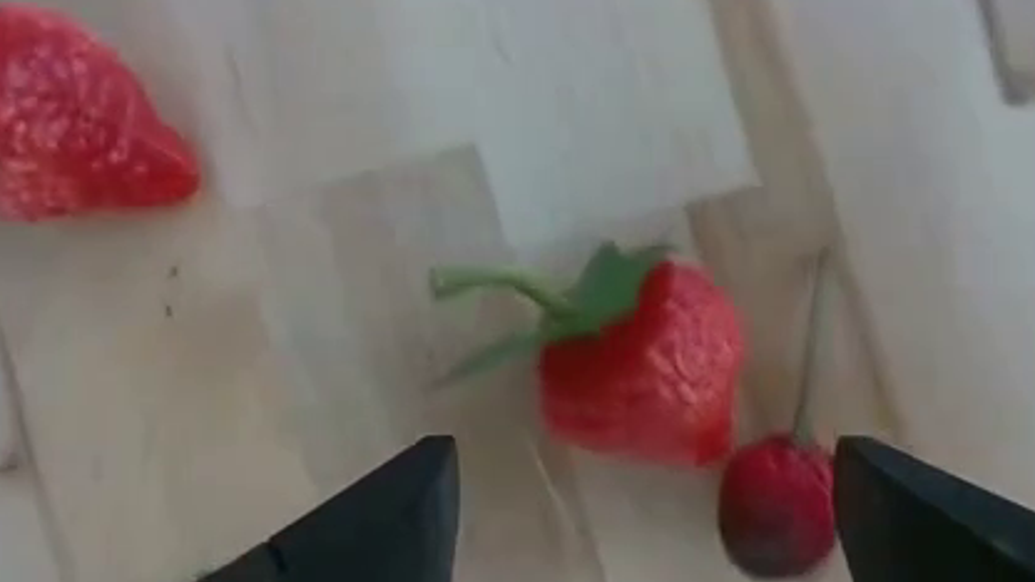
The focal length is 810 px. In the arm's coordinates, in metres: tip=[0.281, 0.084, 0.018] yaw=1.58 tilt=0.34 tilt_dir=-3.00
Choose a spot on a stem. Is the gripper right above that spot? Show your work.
Stem: pixel (819, 294)
Spot straight below the gripper: (665, 463)
Offset right in the picture ≈ 0.027 m
Offset up in the picture ≈ 0.024 m
Picture right, in the arm's axes = (cos(yaw), sin(yaw)) = (cos(1.58), sin(1.58)) = (-0.009, 1.000)
Picture up, in the arm's axes = (-sin(yaw), cos(yaw)) = (-1.000, -0.009)
Move = offset right × picture right + offset up × picture up = 0.027 × (-0.009, 1.000) + 0.024 × (-1.000, -0.009) = (-0.024, 0.027) m
New position = tip + move = (0.281, 0.084) + (-0.024, 0.027) = (0.257, 0.111) m
Distance to move = √((-0.024)² + 0.027²) = 0.036 m
Lined up (within 0.02 m)? 0.036 ≥ 0.02, so no
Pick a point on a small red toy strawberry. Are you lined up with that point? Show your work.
Small red toy strawberry: pixel (635, 339)
Spot straight below the gripper: (665, 463)
Offset right in the picture ≈ -0.004 m
Offset up in the picture ≈ 0.017 m
Picture right, in the arm's axes = (cos(yaw), sin(yaw)) = (cos(1.58), sin(1.58)) = (-0.009, 1.000)
Picture up, in the arm's axes = (-sin(yaw), cos(yaw)) = (-1.000, -0.009)
Move = offset right × picture right + offset up × picture up = -0.004 × (-0.009, 1.000) + 0.017 × (-1.000, -0.009) = (-0.017, -0.004) m
New position = tip + move = (0.281, 0.084) + (-0.017, -0.004) = (0.264, 0.080) m
Distance to move = √((-0.017)² + (-0.004)²) = 0.017 m
Lined up (within 0.02 m)? 0.017 < 0.02, so yes
